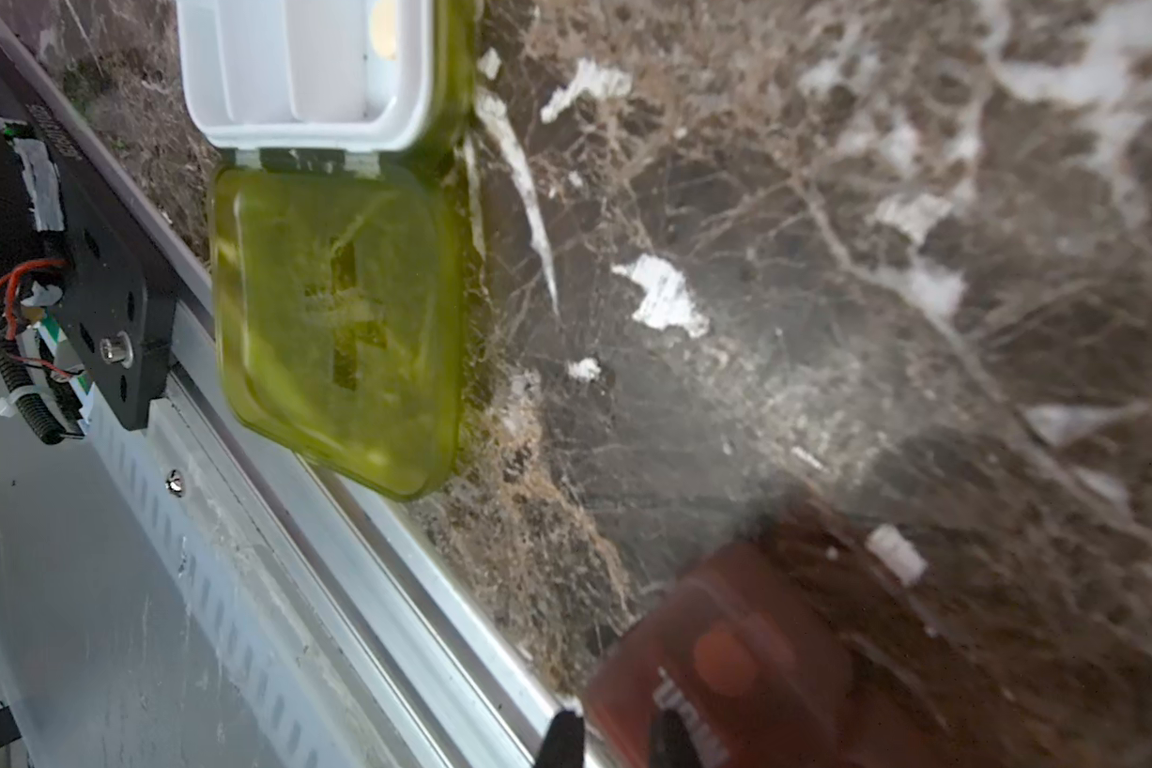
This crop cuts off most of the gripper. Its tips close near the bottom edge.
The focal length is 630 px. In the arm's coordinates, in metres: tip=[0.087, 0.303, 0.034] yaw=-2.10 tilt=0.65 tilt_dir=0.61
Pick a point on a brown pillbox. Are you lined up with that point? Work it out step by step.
Brown pillbox: pixel (790, 748)
Spot straight below the gripper: (631, 728)
Error right in the image ≈ 0.023 m
Error up in the image ≈ 0.006 m, after correcting for the viewing angle (in raw pixels, the point is below the landing spot)
Image right, in the arm's axes = (cos(yaw), sin(yaw)) = (cos(-2.10), sin(-2.10)) = (-0.505, -0.863)
Image up, in the arm's axes = (-sin(yaw), cos(yaw)) = (0.863, -0.505)
Move = error right · image right + error up · image up = 0.023 · (-0.505, -0.863) + 0.006 · (0.863, -0.505) = (-0.006, -0.023) m
New position = tip + move = (0.087, 0.303) + (-0.006, -0.023) = (0.081, 0.280) m
Length of the move = √((-0.006)² + (-0.023)²) = 0.024 m
Lined up (within 0.02 m)? 0.024 ≥ 0.02, so no
